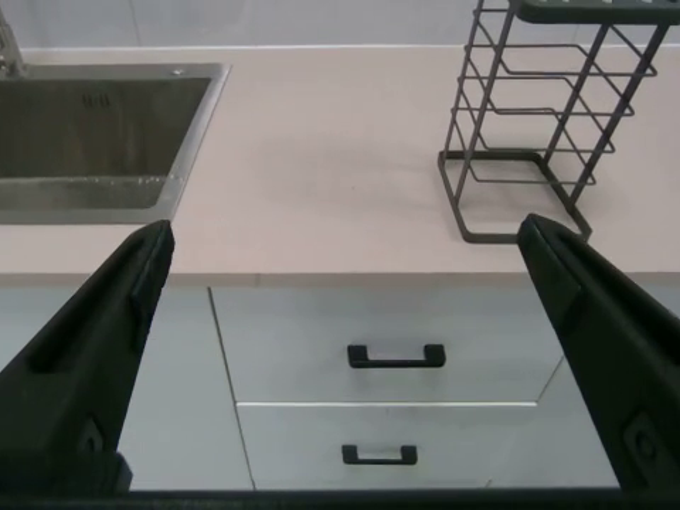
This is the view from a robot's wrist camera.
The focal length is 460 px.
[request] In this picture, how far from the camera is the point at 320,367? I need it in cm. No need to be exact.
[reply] 52 cm from the camera.
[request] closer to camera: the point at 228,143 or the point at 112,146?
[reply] The point at 228,143 is closer to the camera.
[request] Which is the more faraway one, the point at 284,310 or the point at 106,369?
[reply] It would be the point at 284,310.
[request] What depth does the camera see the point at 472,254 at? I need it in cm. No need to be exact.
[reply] The point at 472,254 sits about 43 cm away.
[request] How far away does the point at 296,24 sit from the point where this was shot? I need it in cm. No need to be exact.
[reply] 83 cm from the camera.
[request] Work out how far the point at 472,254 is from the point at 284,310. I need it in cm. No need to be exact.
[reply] Close to 18 cm.
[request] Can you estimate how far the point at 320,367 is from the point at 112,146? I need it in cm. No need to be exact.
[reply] They're about 54 cm apart.
